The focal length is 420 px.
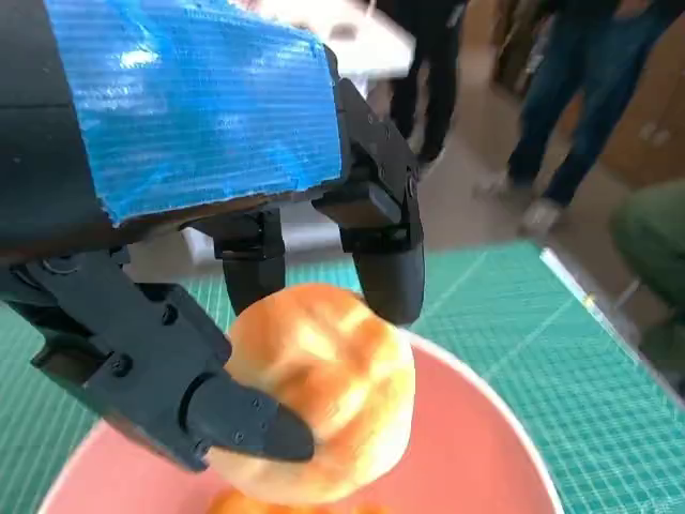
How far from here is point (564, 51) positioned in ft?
4.470

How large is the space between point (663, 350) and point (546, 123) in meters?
0.920

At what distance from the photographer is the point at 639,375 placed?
0.309 m

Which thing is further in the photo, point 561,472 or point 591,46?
point 591,46

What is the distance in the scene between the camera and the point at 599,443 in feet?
0.878

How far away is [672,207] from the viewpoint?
90.3 cm

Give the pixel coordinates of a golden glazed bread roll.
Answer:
[322,391]

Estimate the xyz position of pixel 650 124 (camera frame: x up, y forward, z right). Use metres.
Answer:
(0.583, 1.793, 1.335)

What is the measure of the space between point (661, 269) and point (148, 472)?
112.8 centimetres

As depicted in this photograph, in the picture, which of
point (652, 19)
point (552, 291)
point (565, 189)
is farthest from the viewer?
point (565, 189)

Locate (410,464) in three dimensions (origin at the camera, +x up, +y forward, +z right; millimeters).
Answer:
(-110, 225, 37)

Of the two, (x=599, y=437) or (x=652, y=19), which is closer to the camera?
(x=599, y=437)

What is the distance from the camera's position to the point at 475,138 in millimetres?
2411

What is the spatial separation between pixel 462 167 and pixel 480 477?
2086mm

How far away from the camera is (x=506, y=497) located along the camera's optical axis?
0.581 ft

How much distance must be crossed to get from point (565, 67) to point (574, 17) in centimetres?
15.2

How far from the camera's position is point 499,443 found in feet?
0.607

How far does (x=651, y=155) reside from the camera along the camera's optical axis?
5.942ft
